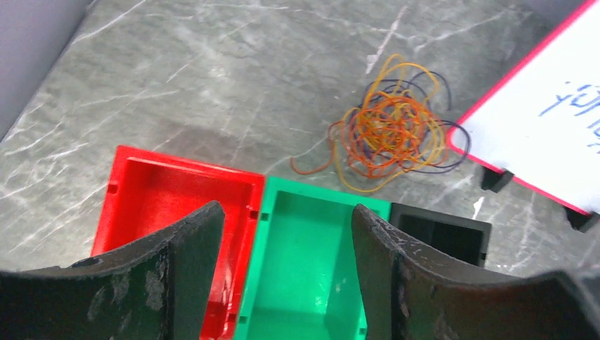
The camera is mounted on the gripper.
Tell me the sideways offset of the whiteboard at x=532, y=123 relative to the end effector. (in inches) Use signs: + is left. -10.2
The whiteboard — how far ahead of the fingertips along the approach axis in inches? 6.7
